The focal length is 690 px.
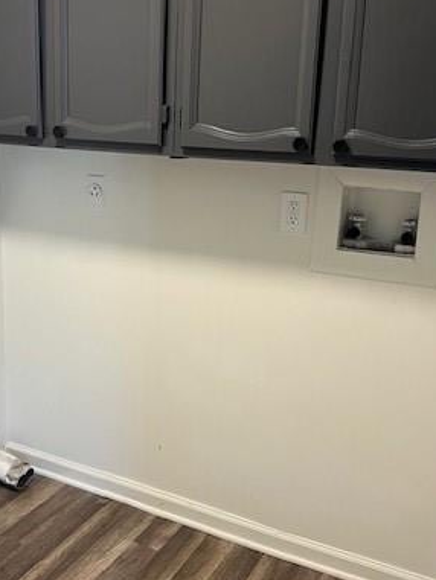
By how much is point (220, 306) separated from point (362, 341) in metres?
0.50

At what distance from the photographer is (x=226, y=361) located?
2.49 meters

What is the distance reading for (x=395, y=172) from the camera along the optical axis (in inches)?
82.3

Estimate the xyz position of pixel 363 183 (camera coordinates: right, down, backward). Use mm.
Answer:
(444, -328, -2154)

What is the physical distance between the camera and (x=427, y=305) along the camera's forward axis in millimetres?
2154

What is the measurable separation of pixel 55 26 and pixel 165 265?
890 mm

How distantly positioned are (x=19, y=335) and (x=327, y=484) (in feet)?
4.49

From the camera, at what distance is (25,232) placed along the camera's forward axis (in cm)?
274

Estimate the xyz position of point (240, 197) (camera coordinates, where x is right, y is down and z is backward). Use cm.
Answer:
(7, -31, -232)

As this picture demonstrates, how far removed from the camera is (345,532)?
2454mm

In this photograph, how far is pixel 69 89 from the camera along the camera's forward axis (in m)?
2.14

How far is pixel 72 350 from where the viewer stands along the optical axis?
276 cm

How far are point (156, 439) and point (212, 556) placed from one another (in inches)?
18.5

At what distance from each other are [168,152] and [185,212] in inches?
15.1

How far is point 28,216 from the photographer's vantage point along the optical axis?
272cm

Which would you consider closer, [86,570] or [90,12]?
[90,12]

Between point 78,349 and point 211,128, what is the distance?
1175 mm

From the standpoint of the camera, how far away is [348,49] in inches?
69.9

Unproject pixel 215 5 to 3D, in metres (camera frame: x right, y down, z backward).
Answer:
(-0.01, -0.78, -1.89)

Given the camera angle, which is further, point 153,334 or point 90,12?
point 153,334
